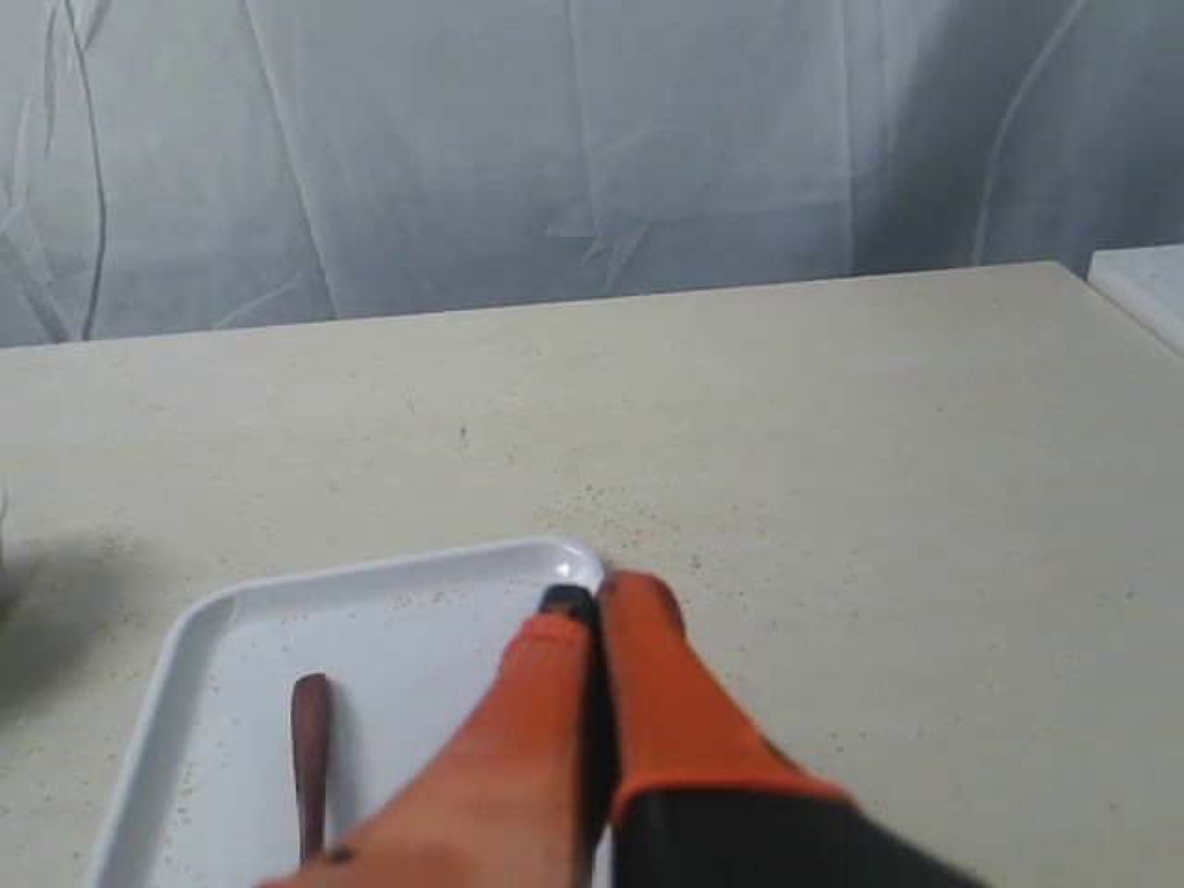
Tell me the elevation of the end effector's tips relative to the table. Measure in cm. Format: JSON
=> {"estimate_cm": 20.5}
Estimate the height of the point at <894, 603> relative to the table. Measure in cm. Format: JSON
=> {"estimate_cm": 0.0}
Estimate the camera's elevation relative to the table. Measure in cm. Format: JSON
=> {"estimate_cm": 29.6}
